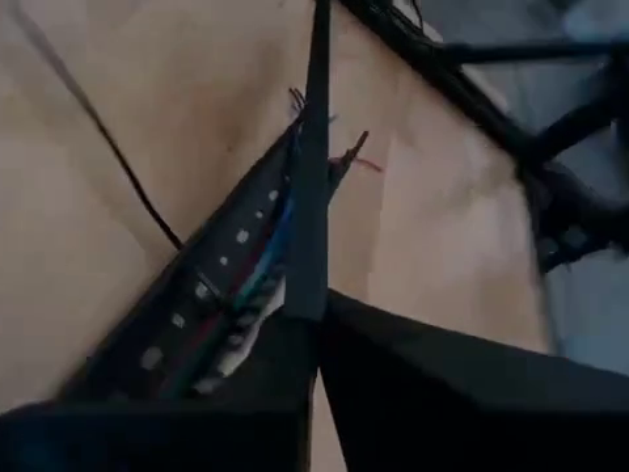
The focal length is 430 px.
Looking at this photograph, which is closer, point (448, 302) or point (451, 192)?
point (448, 302)

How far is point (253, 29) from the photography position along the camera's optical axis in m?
0.395

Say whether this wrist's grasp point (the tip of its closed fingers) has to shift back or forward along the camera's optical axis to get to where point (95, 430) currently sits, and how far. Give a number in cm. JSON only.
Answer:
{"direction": "back", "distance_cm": 7.7}

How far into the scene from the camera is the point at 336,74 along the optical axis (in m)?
0.452

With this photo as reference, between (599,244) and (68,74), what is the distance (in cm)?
80.5

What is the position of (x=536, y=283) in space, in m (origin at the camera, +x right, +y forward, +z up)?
(0.259, 0.518, -0.056)

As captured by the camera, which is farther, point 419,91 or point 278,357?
point 419,91

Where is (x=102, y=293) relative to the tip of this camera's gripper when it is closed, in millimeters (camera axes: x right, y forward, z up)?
(-106, 93, -9)

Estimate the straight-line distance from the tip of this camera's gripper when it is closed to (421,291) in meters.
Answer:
0.277

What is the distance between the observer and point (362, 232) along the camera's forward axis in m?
0.357

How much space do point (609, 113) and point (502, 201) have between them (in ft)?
0.628

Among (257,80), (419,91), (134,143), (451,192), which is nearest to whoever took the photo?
(134,143)

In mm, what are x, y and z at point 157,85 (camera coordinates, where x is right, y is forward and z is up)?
(-110, 289, 105)

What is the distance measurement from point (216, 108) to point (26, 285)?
7.41 inches

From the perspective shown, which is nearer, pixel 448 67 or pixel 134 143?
pixel 134 143

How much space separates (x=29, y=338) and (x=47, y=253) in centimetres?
4.2

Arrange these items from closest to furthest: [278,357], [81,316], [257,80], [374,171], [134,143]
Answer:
[278,357]
[81,316]
[134,143]
[257,80]
[374,171]

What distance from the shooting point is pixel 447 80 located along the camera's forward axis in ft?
1.968

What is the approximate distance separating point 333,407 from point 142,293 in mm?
159

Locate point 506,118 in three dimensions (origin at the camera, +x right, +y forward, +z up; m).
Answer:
(0.280, 0.648, 0.172)

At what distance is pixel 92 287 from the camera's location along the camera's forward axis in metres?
0.201

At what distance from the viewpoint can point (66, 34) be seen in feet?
0.851

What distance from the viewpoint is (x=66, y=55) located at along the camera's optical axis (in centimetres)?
25.2

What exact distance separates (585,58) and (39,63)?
24.37 inches

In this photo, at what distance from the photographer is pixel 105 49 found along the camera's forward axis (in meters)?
0.274

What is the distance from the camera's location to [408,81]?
55.7 cm

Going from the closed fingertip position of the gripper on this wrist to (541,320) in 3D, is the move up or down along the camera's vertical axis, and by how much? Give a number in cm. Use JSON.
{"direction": "down", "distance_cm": 7.2}
